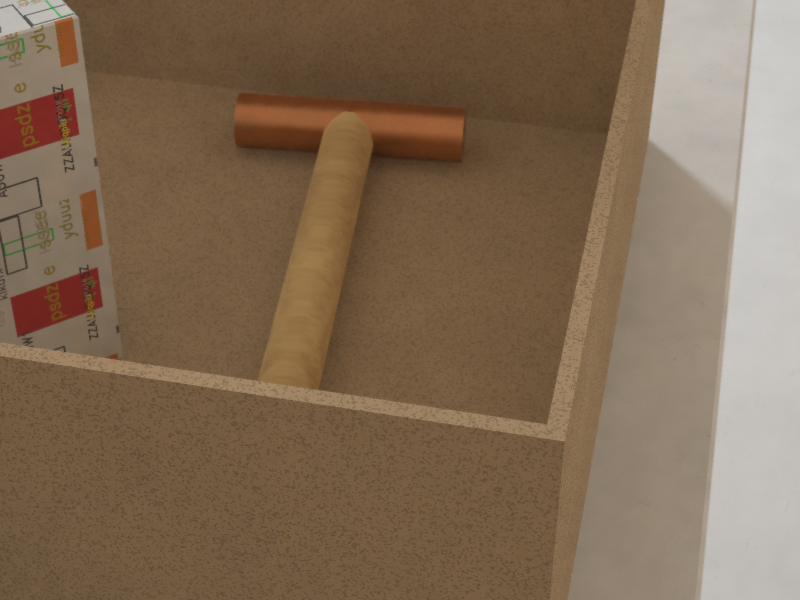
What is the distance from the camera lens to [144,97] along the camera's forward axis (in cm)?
85.5

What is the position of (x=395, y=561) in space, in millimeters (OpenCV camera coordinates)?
(-1, 73, 466)

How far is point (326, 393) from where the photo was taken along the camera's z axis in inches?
17.20

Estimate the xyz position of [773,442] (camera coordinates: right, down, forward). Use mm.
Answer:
(357, 136, 1598)

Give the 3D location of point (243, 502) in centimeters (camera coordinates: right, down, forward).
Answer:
(-4.3, 5.6, 46.4)

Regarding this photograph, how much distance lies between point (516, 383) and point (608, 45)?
7.82 inches

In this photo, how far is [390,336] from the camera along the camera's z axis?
2.333ft

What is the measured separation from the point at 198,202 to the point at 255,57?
0.10m

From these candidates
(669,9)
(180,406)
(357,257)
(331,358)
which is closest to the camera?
(180,406)

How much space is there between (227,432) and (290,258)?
0.28 metres

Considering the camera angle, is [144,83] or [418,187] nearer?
[418,187]

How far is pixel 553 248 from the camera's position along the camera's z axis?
759 millimetres

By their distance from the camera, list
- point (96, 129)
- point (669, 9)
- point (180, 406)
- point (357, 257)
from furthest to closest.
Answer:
point (669, 9) > point (96, 129) > point (357, 257) > point (180, 406)

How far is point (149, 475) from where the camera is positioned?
46.5 cm

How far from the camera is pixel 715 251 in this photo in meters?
0.76

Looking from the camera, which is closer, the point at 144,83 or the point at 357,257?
the point at 357,257

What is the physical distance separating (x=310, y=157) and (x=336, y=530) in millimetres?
377

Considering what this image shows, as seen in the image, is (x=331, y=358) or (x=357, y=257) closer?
(x=331, y=358)

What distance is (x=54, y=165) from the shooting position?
2.054 feet

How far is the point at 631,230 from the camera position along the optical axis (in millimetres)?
761

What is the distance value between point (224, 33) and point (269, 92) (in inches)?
1.52

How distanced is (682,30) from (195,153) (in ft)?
0.93

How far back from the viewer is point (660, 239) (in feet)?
2.53
